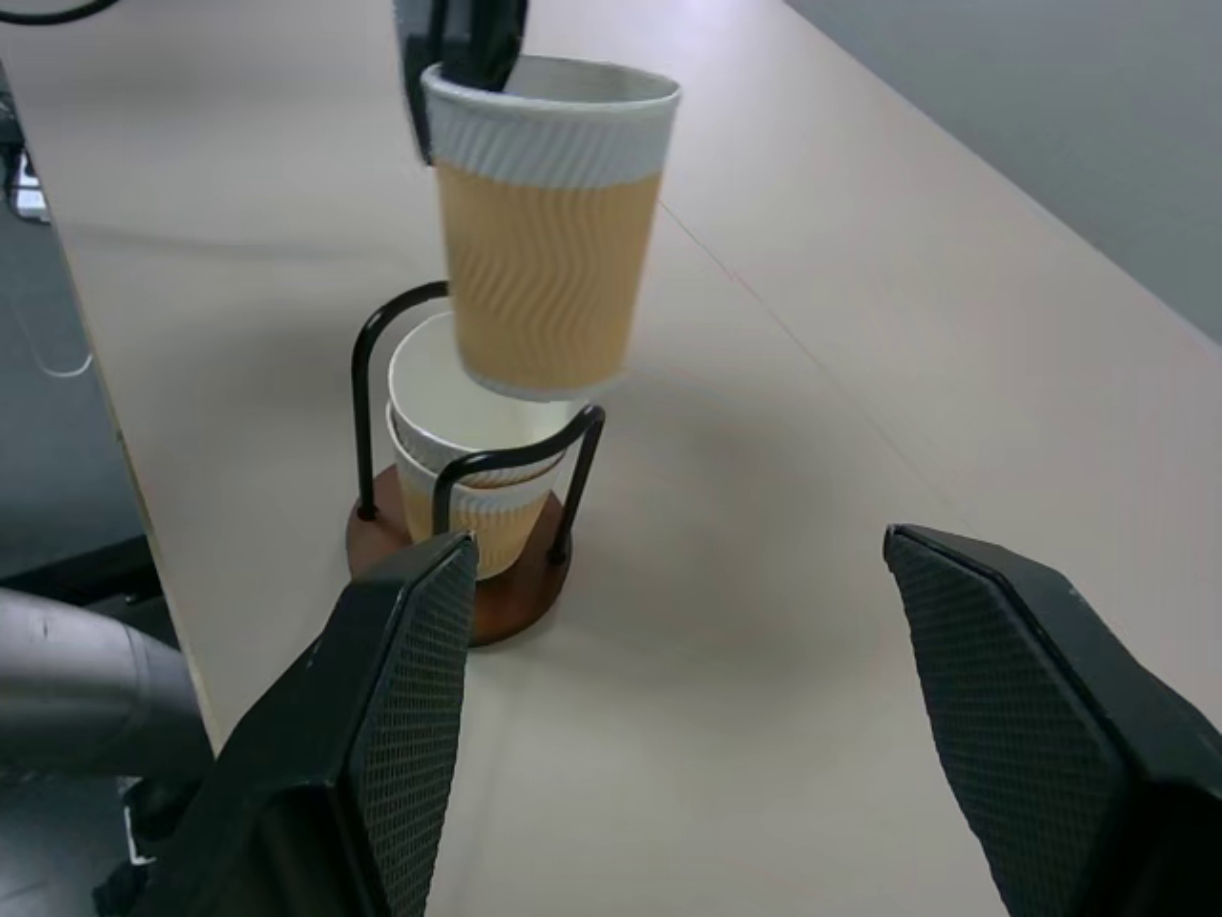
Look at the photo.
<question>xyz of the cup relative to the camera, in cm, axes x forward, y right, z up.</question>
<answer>[19.0, -1.3, 7.5]</answer>
